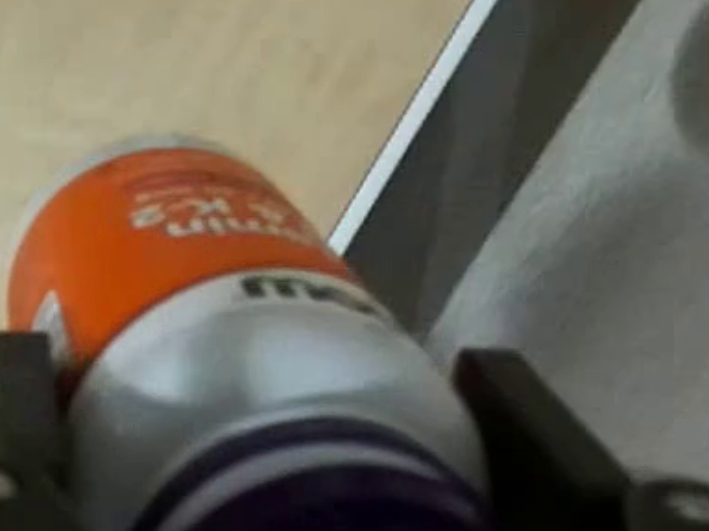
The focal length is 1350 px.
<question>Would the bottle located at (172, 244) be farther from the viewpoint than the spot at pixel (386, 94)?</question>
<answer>No.</answer>
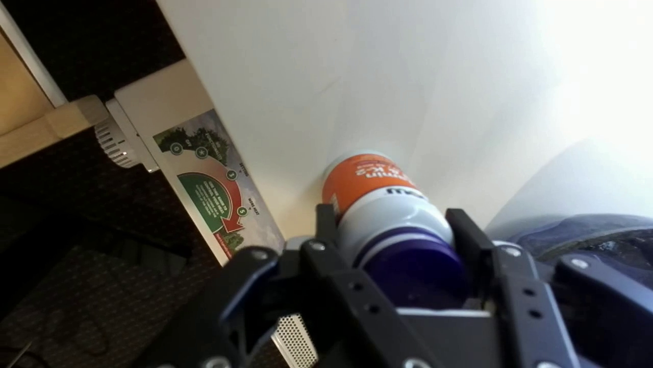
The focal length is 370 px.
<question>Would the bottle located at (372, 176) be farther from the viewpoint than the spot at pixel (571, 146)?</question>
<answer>No.</answer>
